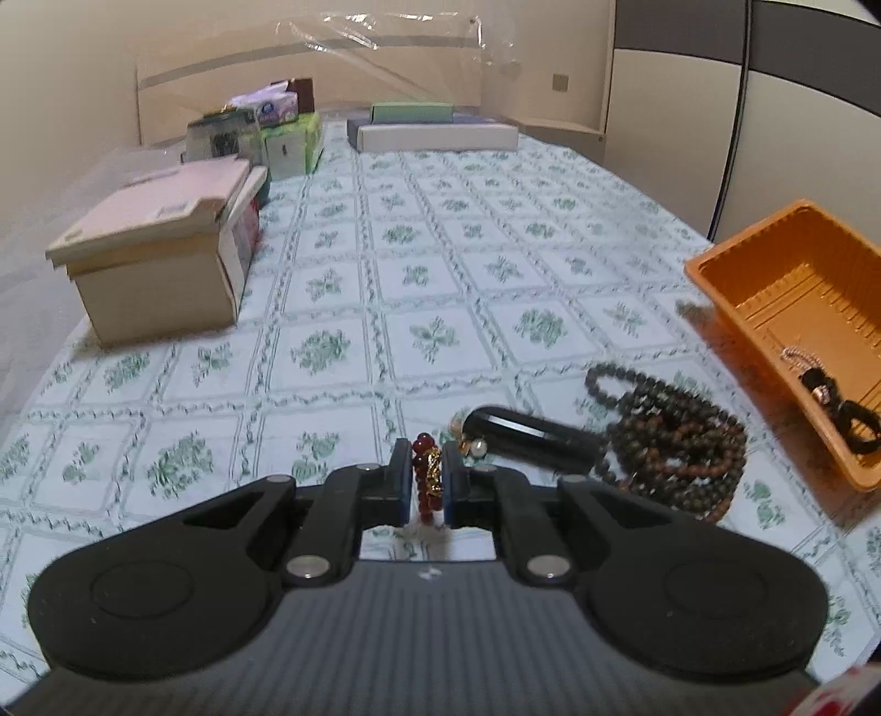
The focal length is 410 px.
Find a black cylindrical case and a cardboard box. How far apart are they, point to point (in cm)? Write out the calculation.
Black cylindrical case: pixel (529, 435), depth: about 21.1 cm
Cardboard box: pixel (160, 270), depth: about 27.5 cm
Offset in the image plane: about 29.1 cm
Depth offset = 27.5 - 21.1 = 6.4 cm
Total distance = sqrt(offset in the image plane^2 + depth offset^2) = sqrt(29.1^2 + 6.4^2) = 29.8 cm
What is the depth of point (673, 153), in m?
1.345
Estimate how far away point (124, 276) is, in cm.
26.7
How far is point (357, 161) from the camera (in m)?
0.701
